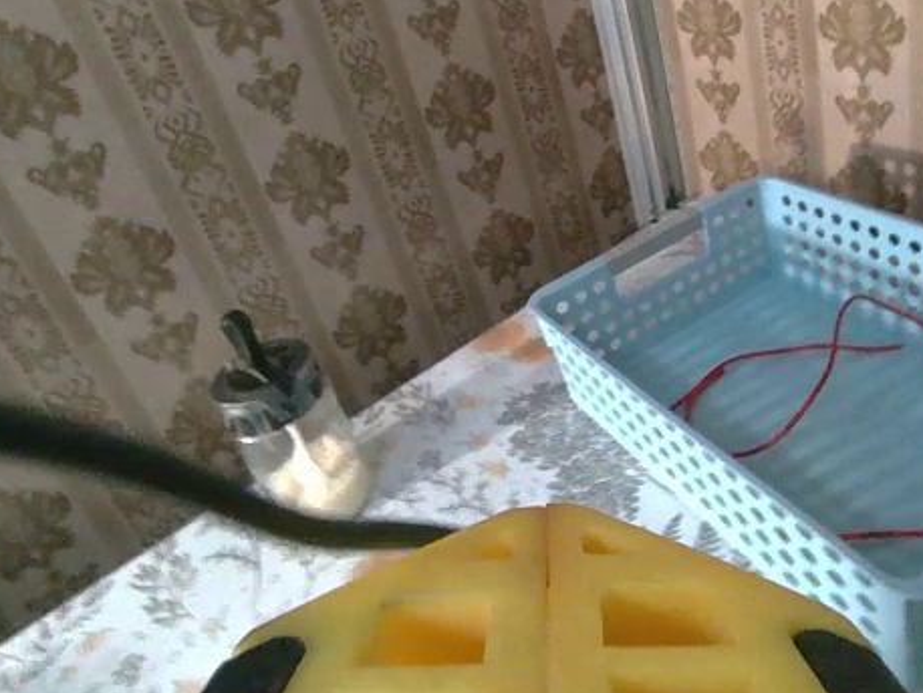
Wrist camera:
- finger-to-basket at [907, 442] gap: 40.0 centimeters
